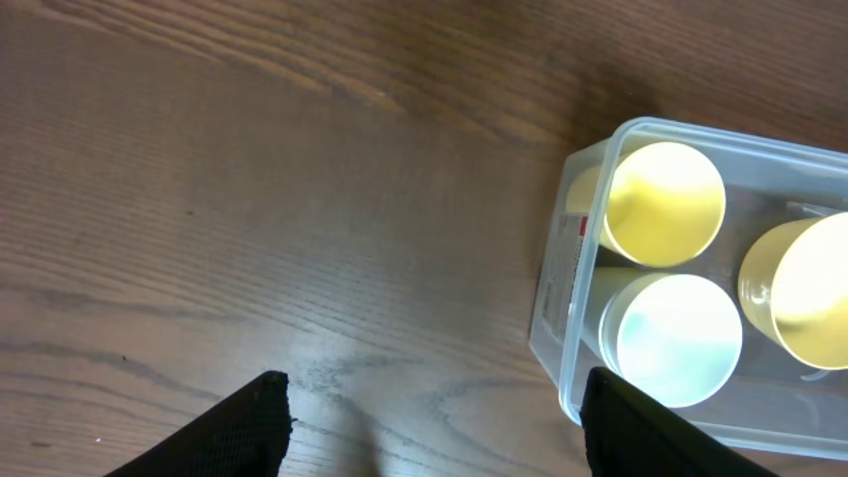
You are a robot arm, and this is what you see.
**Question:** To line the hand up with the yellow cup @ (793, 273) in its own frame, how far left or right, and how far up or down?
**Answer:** 0.276 m to the right / 0.093 m down

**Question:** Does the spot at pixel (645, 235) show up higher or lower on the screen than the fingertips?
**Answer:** higher

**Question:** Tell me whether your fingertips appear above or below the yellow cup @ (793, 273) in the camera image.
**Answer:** below

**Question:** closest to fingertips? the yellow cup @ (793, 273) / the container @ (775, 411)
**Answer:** yellow cup

